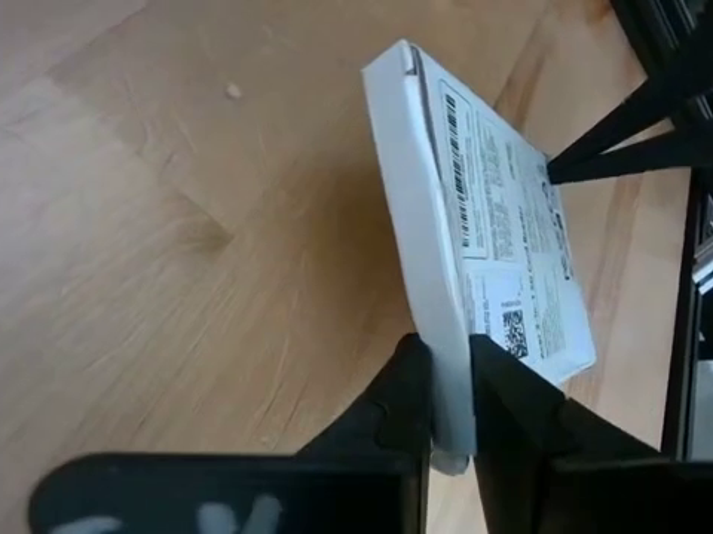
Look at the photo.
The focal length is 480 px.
What is the distance between the camera and pixel (480, 203)? Measure in m. Format: JSON
=> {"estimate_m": 0.118}
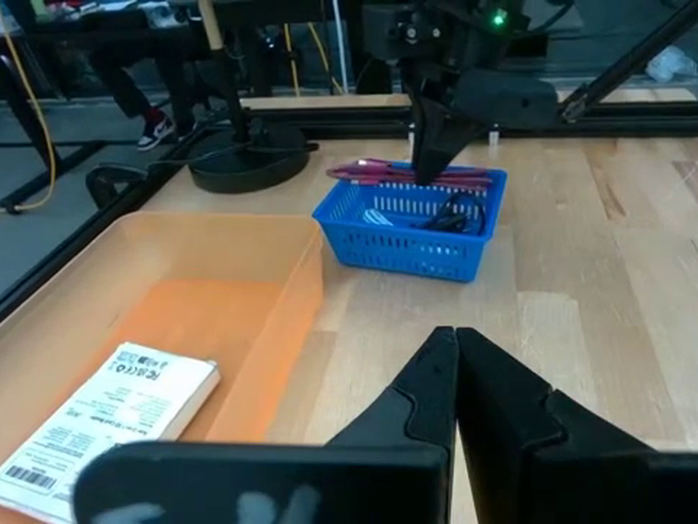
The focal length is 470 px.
What is the distance between the camera and pixel (665, 229)? Measure in m. Format: JSON
=> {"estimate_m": 0.422}
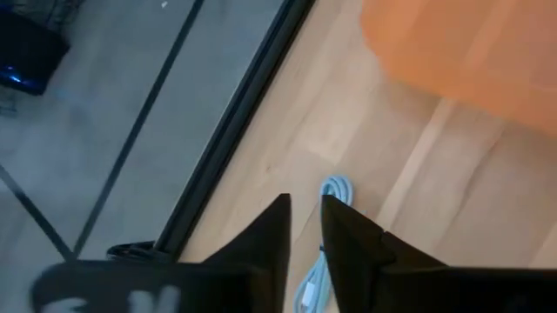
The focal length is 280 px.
What is the distance between the camera and pixel (158, 176)? Measure in m. Format: JSON
=> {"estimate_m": 1.366}
